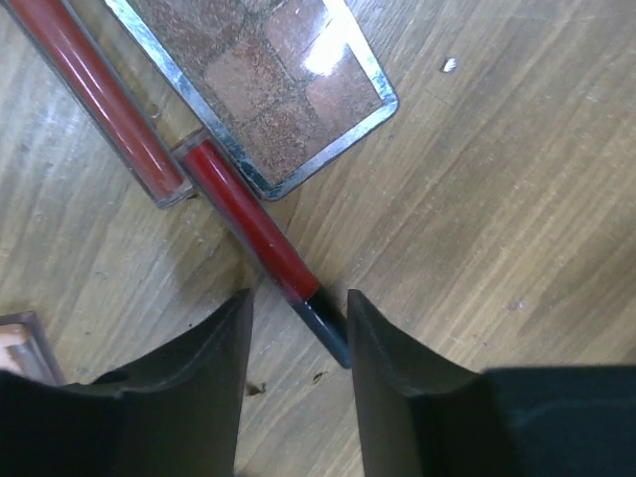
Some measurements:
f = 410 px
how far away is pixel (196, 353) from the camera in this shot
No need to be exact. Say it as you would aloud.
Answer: nine centimetres
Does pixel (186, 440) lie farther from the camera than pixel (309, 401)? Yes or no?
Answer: no
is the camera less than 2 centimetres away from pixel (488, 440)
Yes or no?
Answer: no
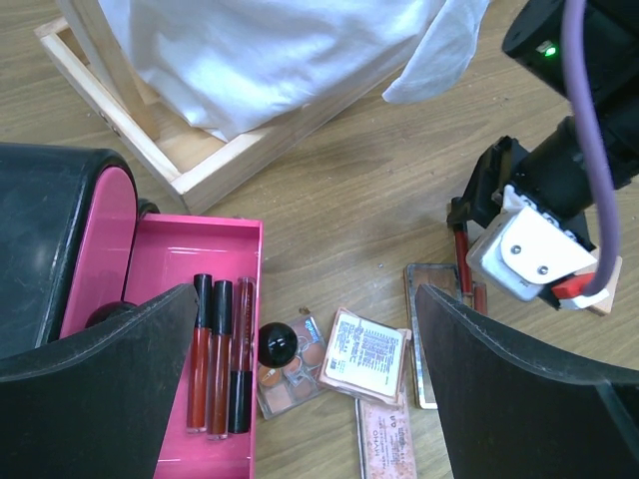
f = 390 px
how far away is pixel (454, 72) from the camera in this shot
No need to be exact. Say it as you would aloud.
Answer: twenty-four centimetres
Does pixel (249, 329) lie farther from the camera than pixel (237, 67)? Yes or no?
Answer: no
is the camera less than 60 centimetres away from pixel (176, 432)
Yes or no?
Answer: yes
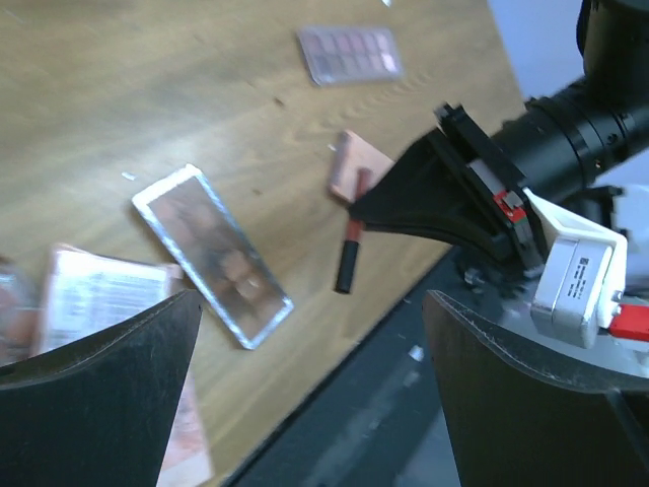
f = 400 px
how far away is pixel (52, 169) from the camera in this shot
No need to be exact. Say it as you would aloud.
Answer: twenty-three centimetres
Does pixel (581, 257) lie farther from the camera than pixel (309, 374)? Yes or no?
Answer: no
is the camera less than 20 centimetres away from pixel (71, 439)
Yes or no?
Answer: yes
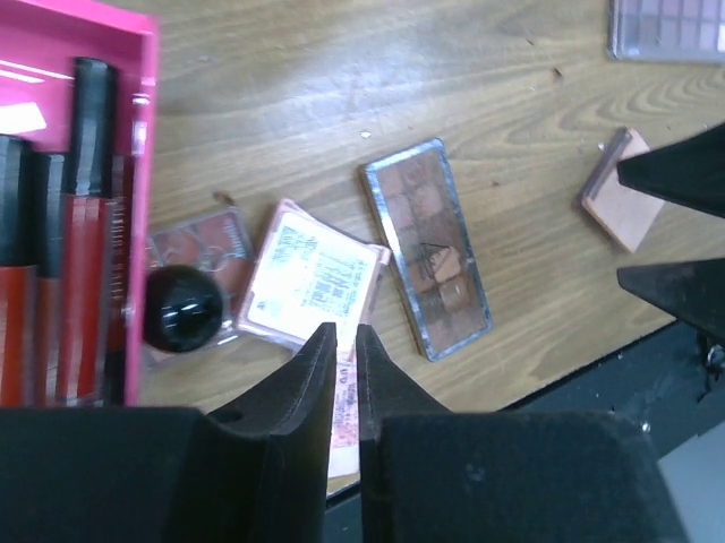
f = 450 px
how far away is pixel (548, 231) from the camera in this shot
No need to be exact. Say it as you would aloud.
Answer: thirty-one centimetres
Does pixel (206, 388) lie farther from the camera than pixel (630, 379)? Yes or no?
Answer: no
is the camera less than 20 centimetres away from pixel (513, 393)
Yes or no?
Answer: no
